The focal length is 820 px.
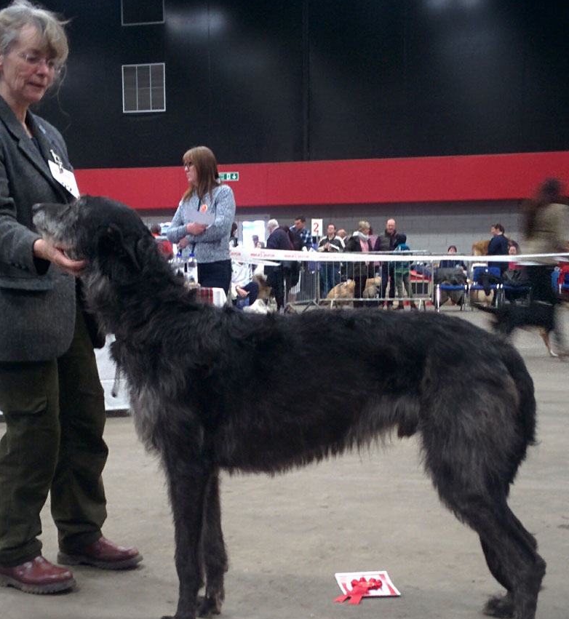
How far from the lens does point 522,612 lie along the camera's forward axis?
221 cm

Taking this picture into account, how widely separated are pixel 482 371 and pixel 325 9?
18.1 m

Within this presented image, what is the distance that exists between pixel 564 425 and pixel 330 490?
217 centimetres

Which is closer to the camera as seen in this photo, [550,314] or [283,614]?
[283,614]

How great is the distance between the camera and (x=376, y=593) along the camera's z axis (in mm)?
2656

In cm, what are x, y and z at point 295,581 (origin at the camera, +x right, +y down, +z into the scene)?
(4, 93, 277)

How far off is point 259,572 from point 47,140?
170 cm

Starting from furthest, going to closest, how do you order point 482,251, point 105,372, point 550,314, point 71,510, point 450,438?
point 482,251
point 550,314
point 105,372
point 71,510
point 450,438

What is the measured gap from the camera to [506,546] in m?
2.25

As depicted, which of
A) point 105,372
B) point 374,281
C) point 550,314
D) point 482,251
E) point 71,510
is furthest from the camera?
point 482,251

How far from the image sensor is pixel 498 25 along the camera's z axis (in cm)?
1838

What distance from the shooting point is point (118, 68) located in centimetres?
1996

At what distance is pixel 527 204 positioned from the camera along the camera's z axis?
26.6 ft

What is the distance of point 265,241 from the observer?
16950 millimetres

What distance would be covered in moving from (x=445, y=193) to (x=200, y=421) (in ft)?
55.9

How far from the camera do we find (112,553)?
292cm

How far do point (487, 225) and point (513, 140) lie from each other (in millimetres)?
2007

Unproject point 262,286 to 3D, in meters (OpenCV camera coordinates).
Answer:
(-0.32, -0.32, 11.78)

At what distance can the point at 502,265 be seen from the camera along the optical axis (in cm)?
1580

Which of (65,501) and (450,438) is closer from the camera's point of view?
(450,438)

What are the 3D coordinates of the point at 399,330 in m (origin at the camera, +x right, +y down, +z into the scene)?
(0.33, 0.06, 2.38)

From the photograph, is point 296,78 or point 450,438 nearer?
point 450,438

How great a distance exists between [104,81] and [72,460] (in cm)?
1849
